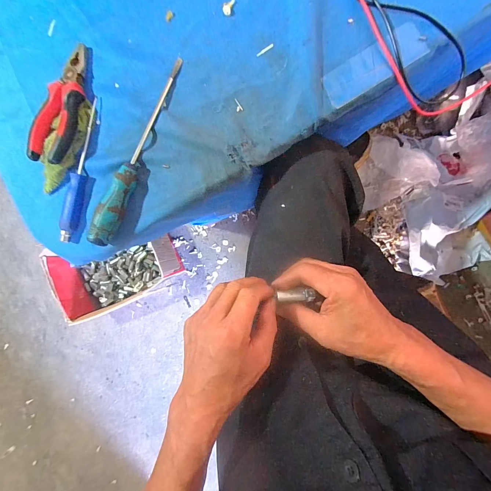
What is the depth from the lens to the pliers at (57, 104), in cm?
34.7
